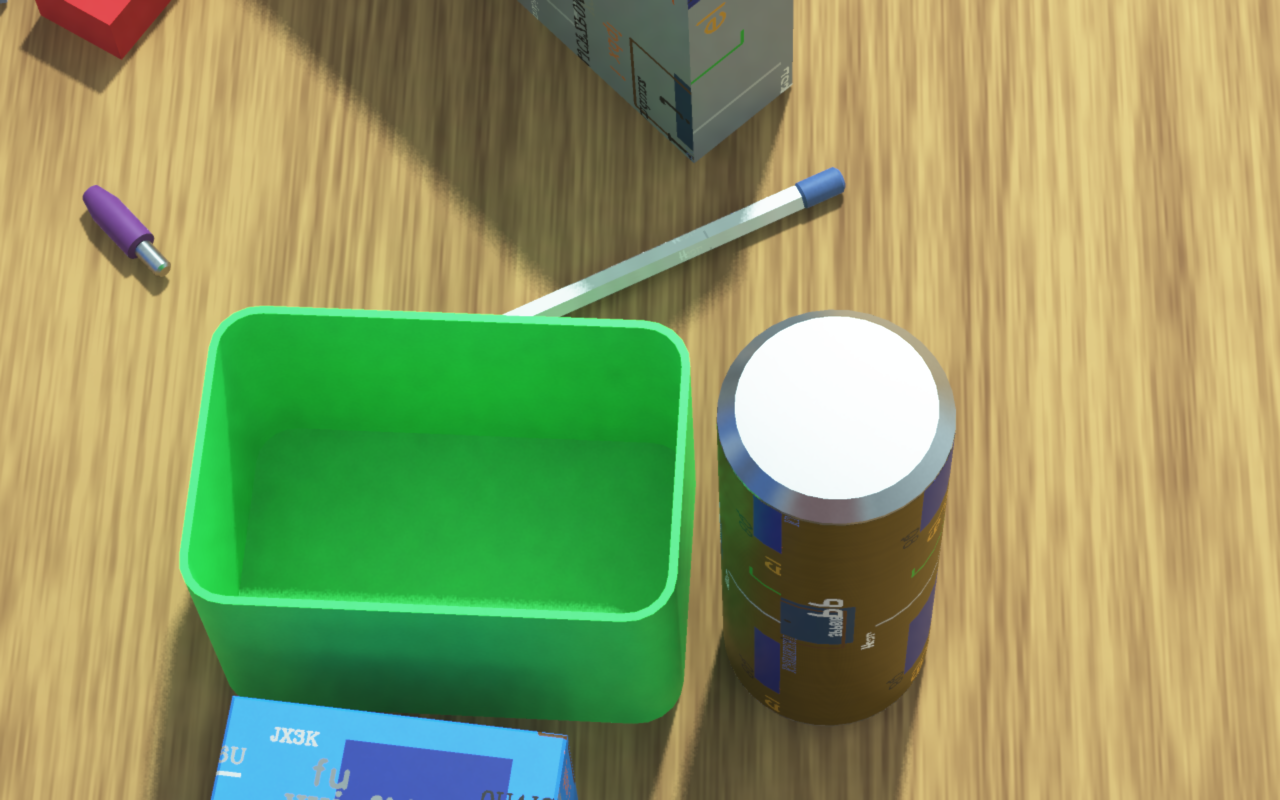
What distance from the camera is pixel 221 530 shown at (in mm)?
772

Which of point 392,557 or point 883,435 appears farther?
point 392,557

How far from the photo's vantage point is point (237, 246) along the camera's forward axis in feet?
2.788

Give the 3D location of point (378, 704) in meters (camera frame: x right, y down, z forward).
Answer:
(-0.067, 0.078, 0.781)

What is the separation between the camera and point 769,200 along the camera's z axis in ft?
2.761

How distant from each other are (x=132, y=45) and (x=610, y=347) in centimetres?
20.1

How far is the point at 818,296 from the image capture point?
2.742 ft

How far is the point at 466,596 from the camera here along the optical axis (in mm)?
796

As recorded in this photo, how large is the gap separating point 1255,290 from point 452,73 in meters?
0.235

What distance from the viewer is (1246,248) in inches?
32.98

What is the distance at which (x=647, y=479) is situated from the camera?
810 millimetres

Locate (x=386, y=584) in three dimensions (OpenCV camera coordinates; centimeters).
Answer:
(-6.7, 4.8, 79.9)

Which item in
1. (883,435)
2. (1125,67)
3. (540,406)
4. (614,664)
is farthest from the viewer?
(1125,67)

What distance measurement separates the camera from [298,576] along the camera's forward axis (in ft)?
2.627

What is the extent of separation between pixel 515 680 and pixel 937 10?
246 mm

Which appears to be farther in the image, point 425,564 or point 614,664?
point 425,564

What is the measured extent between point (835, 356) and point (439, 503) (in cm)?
16.8

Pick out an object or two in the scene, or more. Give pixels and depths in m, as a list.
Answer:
- bin (445, 512): 0.807 m
- pencil (687, 246): 0.836 m
